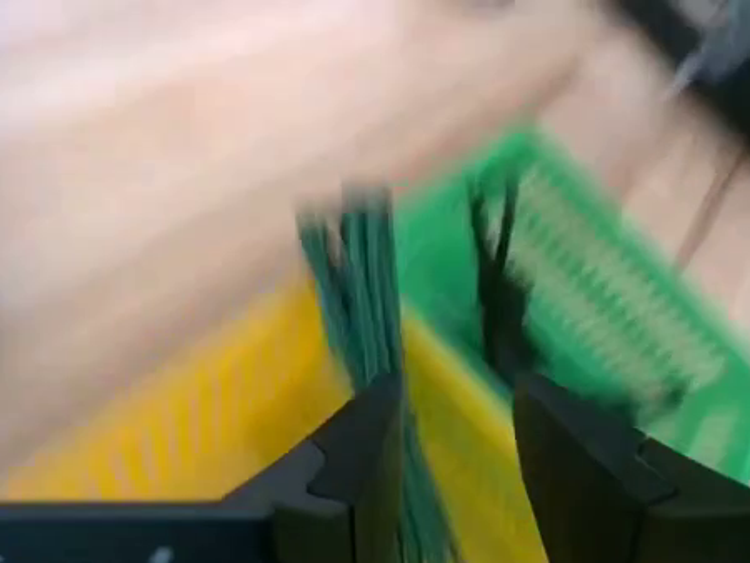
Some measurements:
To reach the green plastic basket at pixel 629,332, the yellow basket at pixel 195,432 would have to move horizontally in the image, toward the right.
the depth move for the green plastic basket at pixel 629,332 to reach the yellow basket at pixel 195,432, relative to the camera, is closer
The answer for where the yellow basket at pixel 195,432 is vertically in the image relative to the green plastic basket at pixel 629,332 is down.
